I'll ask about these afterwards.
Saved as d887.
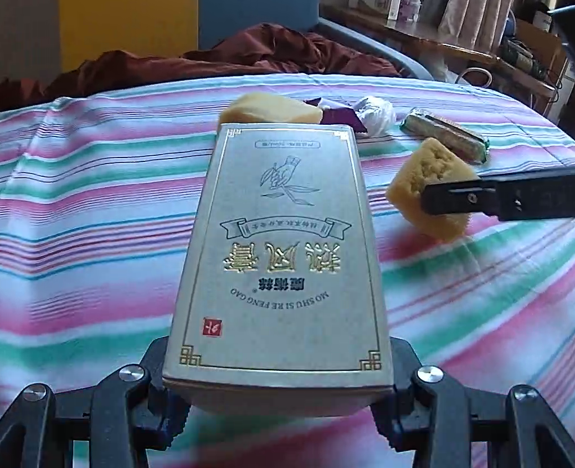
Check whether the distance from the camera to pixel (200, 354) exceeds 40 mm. Yes
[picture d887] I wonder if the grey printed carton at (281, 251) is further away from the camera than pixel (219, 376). Yes
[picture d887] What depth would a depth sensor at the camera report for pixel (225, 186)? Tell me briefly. Roughly 103 mm from the viewpoint.
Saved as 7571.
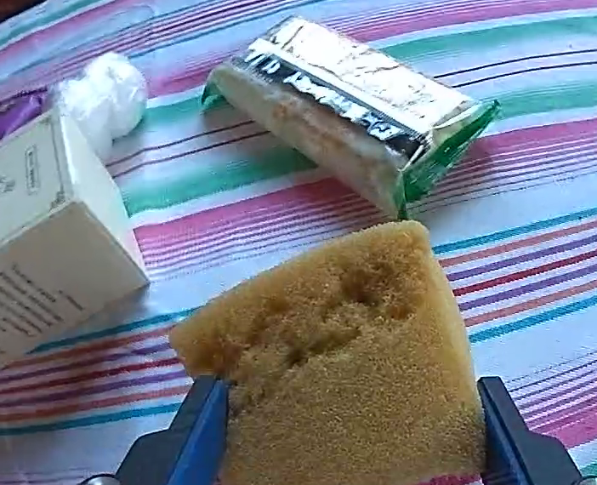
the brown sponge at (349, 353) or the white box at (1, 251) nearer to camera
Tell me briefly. The brown sponge is closer to the camera.
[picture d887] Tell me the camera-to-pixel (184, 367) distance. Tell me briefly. 71 mm.
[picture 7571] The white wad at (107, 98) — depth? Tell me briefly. 190 mm from the camera.
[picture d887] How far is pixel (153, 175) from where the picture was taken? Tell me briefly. Maybe 229 mm.
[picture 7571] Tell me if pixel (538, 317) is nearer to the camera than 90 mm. No
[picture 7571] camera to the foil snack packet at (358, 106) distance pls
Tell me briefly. Roughly 172 mm from the viewpoint.
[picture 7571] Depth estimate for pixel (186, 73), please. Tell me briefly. It's roughly 231 mm from the lens.
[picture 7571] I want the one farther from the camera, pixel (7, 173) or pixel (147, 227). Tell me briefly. The farther one is pixel (147, 227).
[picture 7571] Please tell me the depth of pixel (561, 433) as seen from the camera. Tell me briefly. Somewhere near 122 mm.
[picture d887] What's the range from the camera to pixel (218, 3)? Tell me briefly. About 741 mm.
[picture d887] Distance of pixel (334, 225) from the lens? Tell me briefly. Somewhere near 96 mm.
